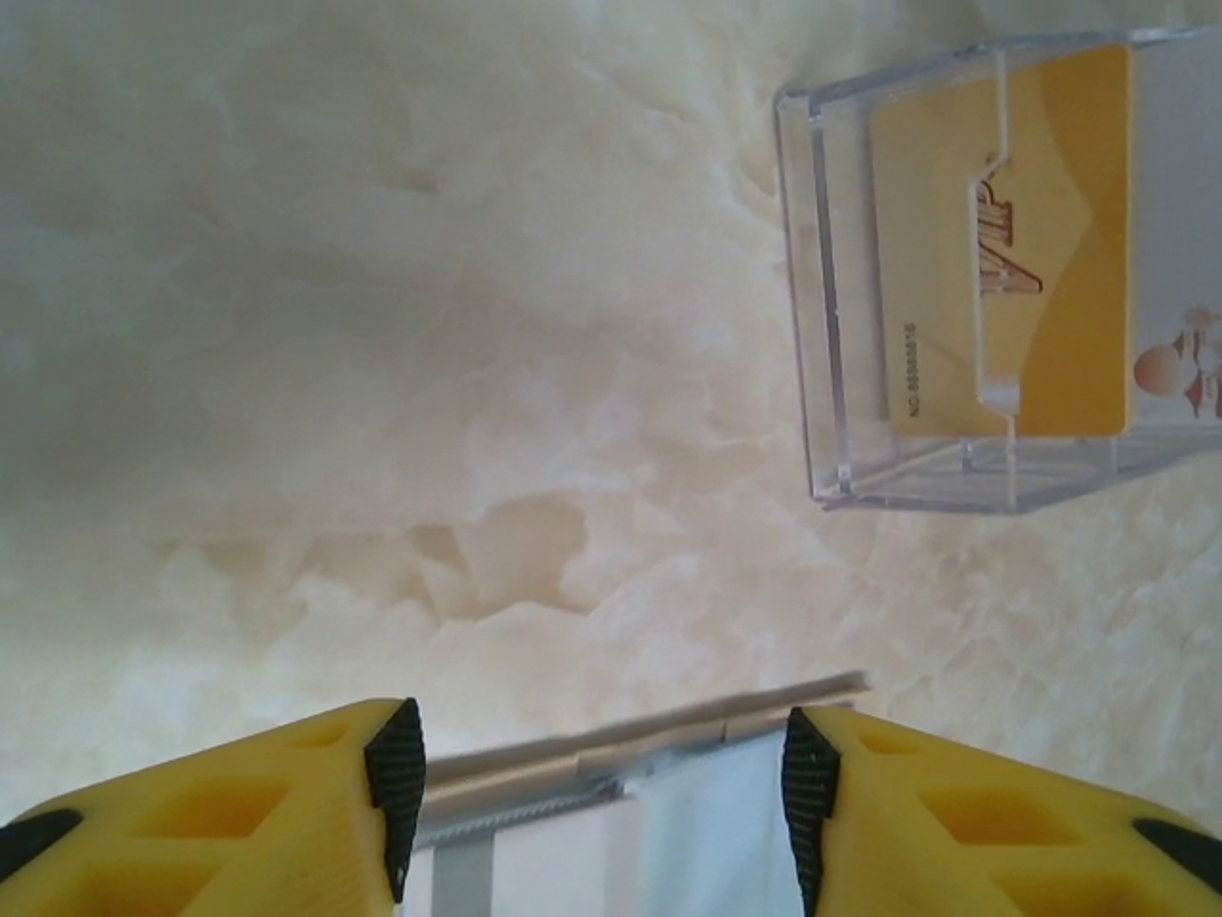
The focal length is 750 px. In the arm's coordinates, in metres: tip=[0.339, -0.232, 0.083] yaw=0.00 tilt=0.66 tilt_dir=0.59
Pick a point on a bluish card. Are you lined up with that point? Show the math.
Bluish card: at (716, 841)
Spot straight below the gripper: (419, 604)
Error right in the image ≈ 0.074 m
Error up in the image ≈ -0.071 m
Image right, in the arm's axes = (cos(yaw), sin(yaw)) = (cos(0.00), sin(0.00)) = (1.000, 0.000)
Image up, in the arm's axes = (-sin(yaw), cos(yaw)) = (0.000, 1.000)
Move = error right × image right + error up × image up = 0.074 × (1.000, 0.000) + (-0.071) × (0.000, 1.000) = (0.074, -0.071) m
New position = tip + move = (0.339, -0.232) + (0.074, -0.071) = (0.413, -0.303) m
Length of the move = √(0.074² + (-0.071)²) = 0.103 m
Lined up (within 0.02 m)? 0.103 ≥ 0.02, so no
